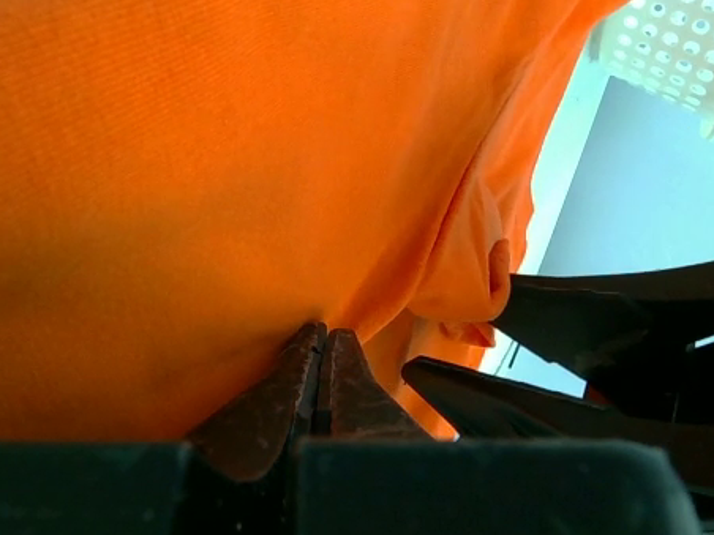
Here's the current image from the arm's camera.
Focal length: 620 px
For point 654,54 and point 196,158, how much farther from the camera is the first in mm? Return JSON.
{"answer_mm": 283}

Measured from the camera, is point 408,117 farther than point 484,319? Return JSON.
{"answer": false}

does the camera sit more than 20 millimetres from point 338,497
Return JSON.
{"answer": true}

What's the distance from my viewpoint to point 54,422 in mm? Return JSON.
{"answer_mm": 84}

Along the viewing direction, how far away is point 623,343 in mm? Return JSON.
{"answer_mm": 233}

